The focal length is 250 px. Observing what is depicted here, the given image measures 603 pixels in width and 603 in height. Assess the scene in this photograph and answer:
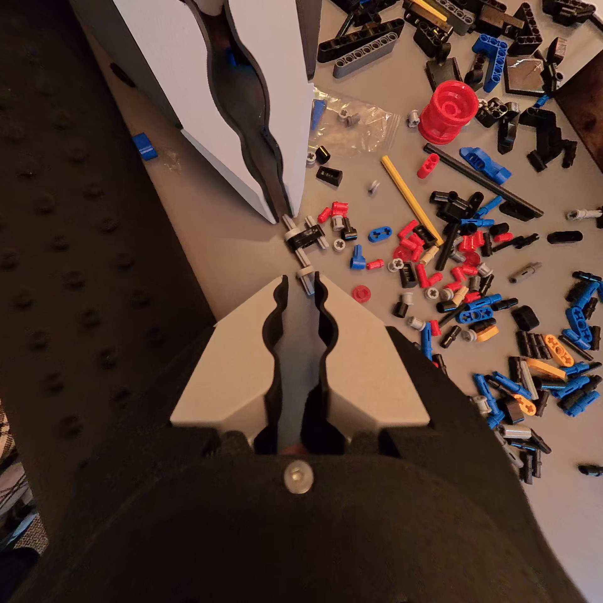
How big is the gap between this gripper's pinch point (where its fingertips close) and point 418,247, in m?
0.078

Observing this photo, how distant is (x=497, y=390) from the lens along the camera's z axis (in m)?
0.156

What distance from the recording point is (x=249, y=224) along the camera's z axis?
0.526 feet

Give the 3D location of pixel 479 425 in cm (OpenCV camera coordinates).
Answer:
(4.4, 3.1, 6.3)

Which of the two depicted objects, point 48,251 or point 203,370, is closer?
point 203,370

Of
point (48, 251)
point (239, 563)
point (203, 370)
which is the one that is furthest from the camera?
point (48, 251)

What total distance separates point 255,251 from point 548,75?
0.872 ft

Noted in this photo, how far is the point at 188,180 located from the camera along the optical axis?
0.161 metres

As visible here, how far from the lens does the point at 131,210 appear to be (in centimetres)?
13.6

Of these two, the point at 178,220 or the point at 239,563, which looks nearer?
the point at 239,563

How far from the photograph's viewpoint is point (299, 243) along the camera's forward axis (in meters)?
0.154

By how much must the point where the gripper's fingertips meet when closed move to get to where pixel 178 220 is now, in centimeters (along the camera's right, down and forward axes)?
(-7.6, -3.5, 0.4)

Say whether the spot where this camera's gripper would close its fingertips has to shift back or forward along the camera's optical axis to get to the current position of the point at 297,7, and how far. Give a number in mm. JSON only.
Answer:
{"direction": "back", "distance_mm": 56}

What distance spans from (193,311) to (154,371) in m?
0.034

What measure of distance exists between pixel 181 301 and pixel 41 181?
95 millimetres

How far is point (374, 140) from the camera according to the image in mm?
178

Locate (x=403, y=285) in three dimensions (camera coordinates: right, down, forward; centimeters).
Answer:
(6.5, -1.0, 16.2)

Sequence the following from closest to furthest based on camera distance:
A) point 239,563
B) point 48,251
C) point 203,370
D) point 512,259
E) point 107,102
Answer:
point 239,563 < point 203,370 < point 48,251 < point 107,102 < point 512,259

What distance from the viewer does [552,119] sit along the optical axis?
0.186 m

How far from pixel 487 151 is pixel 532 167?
0.036 meters

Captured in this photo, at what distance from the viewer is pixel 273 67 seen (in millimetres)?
106

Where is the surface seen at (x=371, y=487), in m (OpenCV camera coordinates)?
(0.013, 0.035, 0.048)

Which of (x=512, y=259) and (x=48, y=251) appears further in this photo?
(x=512, y=259)

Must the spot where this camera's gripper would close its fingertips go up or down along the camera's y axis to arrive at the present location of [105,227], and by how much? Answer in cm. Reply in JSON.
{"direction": "up", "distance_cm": 2.4}

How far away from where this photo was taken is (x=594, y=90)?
0.179m

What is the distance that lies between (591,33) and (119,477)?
1.383ft

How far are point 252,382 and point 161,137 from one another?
17.5 centimetres
